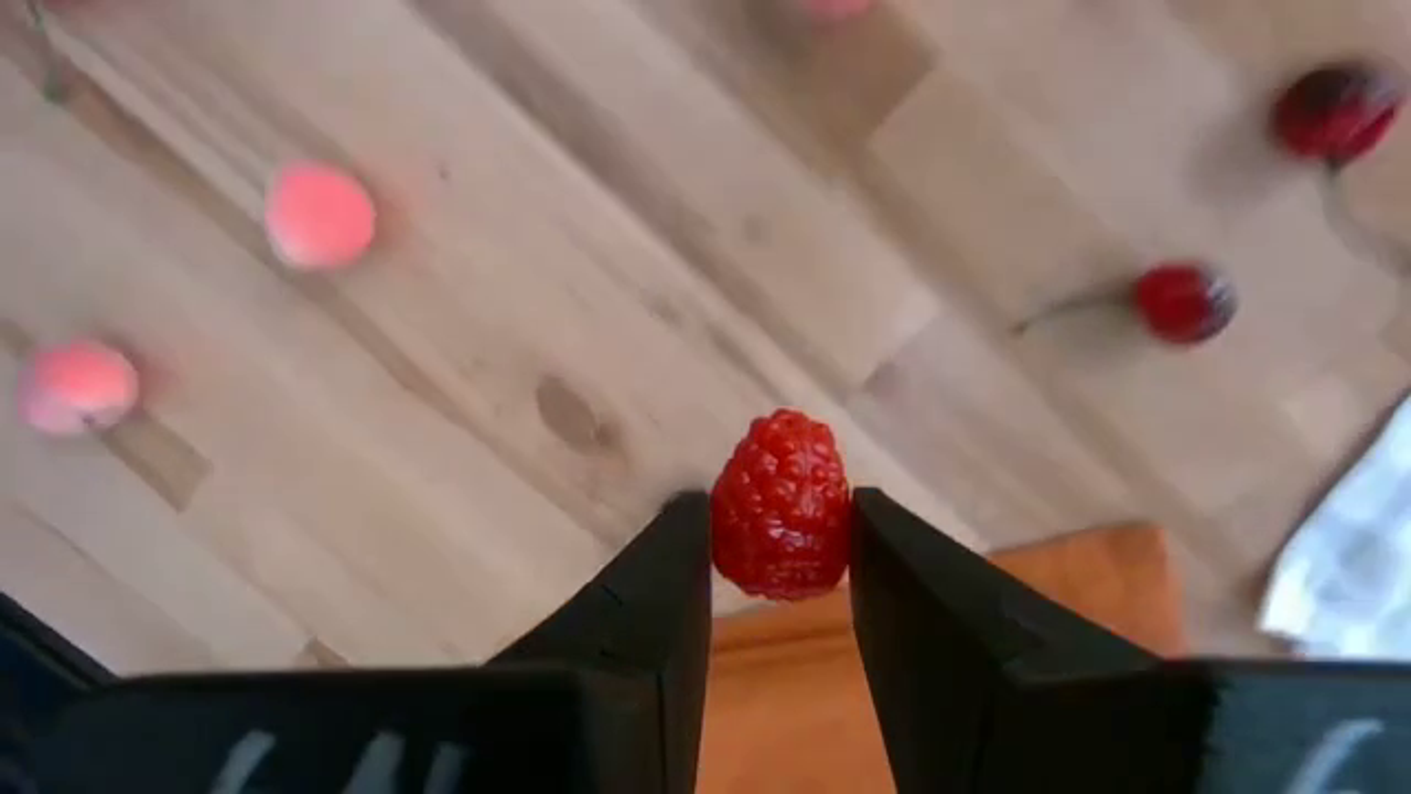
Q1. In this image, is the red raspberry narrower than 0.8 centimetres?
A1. No.

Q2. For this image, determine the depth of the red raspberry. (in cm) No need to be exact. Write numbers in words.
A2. Ten centimetres.

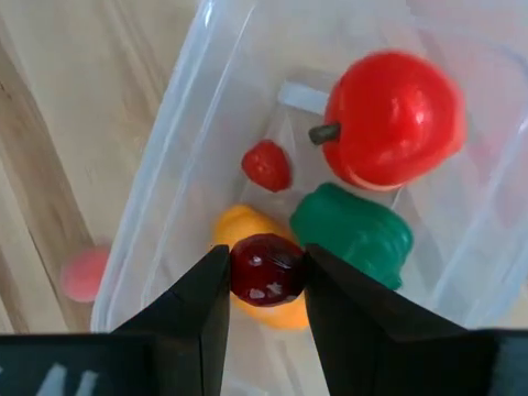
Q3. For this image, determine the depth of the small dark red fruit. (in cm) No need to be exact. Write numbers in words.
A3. Ten centimetres.

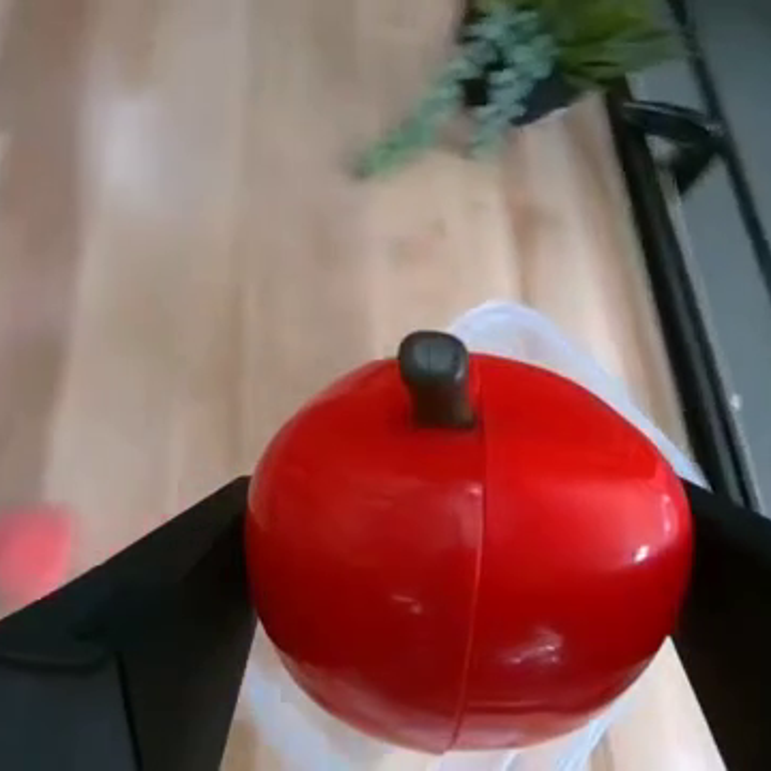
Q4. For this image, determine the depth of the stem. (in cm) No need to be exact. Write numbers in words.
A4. Eight centimetres.

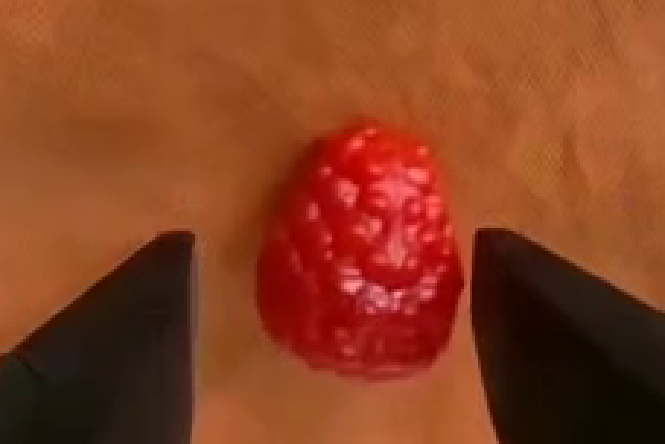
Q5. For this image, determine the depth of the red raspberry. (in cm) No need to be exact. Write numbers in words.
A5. Ten centimetres.

